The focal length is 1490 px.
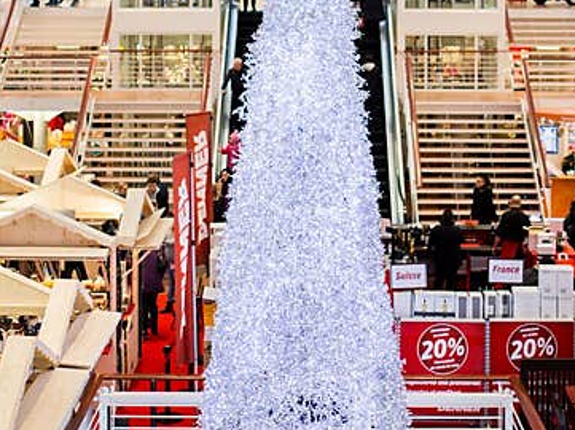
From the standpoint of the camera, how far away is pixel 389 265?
1320cm

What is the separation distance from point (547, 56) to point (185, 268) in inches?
537

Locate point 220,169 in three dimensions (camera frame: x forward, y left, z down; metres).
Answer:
(20.68, 0.93, -0.63)

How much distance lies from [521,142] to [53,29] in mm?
9761

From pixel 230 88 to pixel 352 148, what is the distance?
1541cm

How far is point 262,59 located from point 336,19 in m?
0.48

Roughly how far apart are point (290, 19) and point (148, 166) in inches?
531

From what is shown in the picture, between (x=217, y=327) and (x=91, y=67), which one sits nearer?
(x=217, y=327)

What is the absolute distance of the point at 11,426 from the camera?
7375 millimetres

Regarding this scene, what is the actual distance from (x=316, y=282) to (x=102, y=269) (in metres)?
6.60

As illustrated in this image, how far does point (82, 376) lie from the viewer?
867cm

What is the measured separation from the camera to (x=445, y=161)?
68.4 feet

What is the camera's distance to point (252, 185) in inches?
316

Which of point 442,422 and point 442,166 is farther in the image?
point 442,166

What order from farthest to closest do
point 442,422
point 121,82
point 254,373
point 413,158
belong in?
point 121,82
point 413,158
point 442,422
point 254,373

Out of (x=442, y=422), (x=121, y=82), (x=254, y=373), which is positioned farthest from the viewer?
(x=121, y=82)

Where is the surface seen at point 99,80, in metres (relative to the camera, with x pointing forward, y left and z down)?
(23.82, 3.01, -2.16)

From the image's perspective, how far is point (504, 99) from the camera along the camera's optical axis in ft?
73.3

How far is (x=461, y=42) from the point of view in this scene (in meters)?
24.2

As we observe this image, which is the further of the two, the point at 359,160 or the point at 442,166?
the point at 442,166

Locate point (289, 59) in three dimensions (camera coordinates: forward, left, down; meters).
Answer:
(8.07, -0.01, -0.84)

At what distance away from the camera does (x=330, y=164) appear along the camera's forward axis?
26.0 ft

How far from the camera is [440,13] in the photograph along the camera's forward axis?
24.2 m
